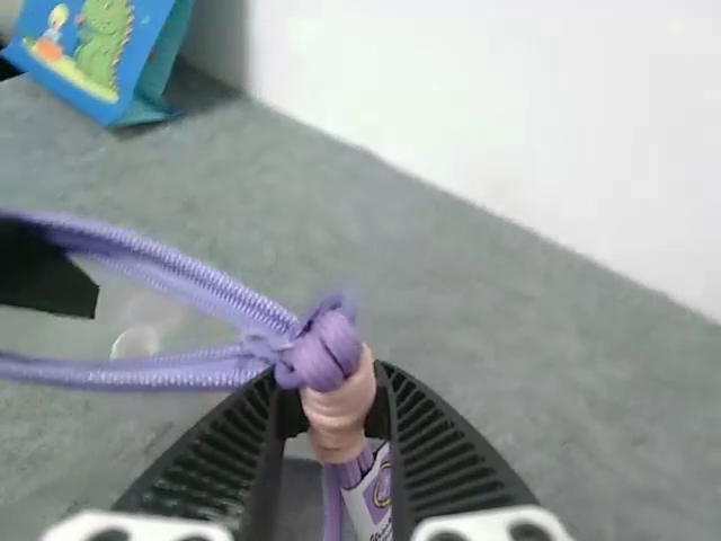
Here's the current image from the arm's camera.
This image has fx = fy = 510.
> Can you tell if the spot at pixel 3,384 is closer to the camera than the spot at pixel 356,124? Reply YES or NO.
YES
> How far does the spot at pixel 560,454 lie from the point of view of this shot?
About 33 centimeters
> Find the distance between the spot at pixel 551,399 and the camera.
About 36 centimeters
